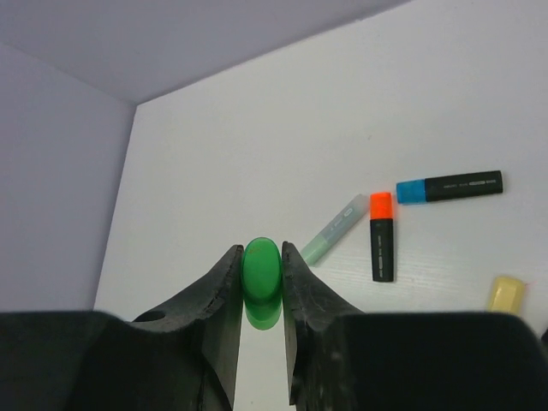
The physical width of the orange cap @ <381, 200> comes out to 24 mm.
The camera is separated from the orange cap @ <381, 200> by 397 mm.
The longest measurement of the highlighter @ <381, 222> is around 102 mm.
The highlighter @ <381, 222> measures 25 mm across.
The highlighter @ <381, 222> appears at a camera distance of 391 mm.
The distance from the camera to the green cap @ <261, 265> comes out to 127 mm.
